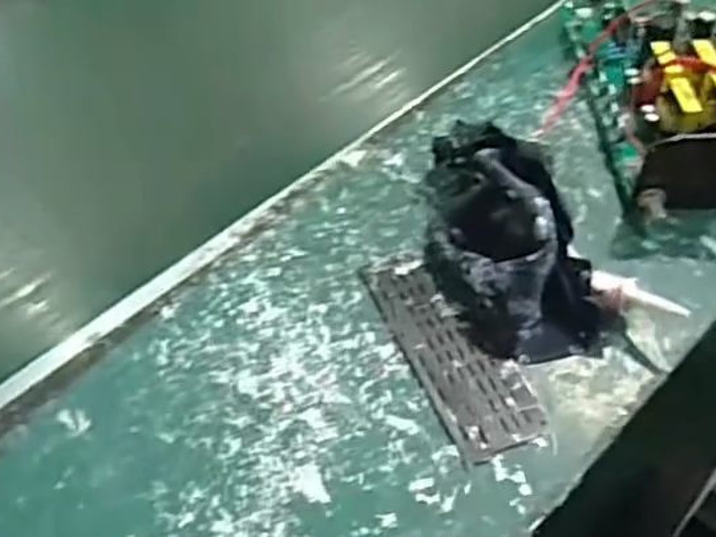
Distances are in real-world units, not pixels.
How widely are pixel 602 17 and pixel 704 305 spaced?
306 millimetres

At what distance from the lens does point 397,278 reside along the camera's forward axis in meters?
0.504

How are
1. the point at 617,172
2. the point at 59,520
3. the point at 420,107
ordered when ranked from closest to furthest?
the point at 59,520 < the point at 617,172 < the point at 420,107

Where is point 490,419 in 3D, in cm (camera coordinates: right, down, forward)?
(7.7, 8.7, 43.8)

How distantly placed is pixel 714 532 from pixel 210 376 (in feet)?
3.058

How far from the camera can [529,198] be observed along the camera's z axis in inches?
18.20

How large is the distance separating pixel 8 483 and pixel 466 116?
0.416 m

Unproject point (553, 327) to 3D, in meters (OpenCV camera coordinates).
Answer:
(0.120, 0.036, 0.467)

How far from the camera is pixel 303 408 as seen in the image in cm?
44.8

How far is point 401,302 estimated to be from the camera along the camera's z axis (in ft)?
1.617

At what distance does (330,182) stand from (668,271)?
0.246 metres

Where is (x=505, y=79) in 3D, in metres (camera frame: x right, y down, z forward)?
(0.124, -0.160, 0.638)

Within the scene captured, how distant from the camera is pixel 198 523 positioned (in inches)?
16.03

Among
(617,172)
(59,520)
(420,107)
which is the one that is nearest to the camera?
(59,520)

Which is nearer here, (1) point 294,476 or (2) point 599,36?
(1) point 294,476

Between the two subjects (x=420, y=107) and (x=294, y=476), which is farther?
(x=420, y=107)

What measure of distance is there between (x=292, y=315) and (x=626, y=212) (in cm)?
24.7

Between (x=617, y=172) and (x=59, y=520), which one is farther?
(x=617, y=172)

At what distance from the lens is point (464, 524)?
15.78 inches

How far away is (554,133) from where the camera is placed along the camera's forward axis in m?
0.588

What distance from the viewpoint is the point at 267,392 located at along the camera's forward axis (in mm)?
455

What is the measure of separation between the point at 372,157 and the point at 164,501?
297 millimetres

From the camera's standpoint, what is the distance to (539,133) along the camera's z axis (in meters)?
0.587
